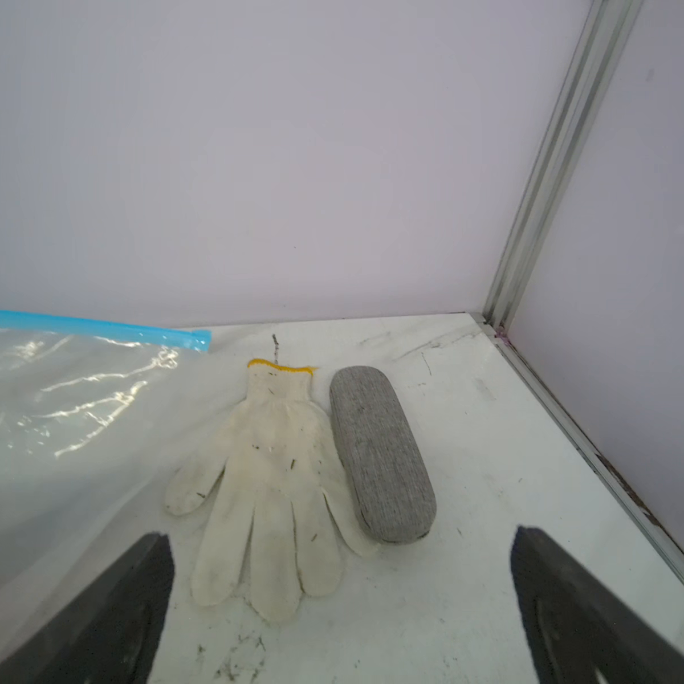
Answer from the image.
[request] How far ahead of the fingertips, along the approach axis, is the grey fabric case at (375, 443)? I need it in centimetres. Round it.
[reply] That'd be 18 cm.
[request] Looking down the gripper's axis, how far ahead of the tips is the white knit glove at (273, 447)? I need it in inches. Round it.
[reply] Still 7 in.
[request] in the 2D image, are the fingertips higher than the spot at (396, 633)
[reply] Yes.
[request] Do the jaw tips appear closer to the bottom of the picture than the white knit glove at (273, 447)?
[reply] Yes.
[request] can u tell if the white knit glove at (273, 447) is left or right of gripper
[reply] Left, I think.
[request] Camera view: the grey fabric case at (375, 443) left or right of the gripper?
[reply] Right, that's it.
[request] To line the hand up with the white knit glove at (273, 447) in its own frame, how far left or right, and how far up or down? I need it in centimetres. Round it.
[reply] Go 5 cm to the left and 14 cm down.
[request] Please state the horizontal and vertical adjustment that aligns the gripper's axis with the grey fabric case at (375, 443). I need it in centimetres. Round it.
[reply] The sideways and vertical offset from the gripper's axis to the grey fabric case at (375, 443) is 3 cm to the right and 13 cm down.
